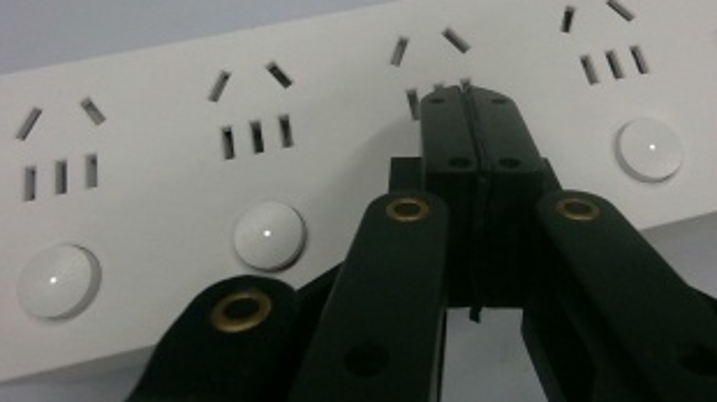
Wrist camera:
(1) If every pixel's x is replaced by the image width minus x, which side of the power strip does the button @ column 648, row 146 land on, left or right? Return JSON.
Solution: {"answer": "left"}
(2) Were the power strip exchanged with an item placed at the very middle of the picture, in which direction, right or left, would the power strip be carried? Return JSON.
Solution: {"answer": "right"}
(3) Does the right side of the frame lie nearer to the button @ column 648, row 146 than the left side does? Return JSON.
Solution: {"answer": "yes"}
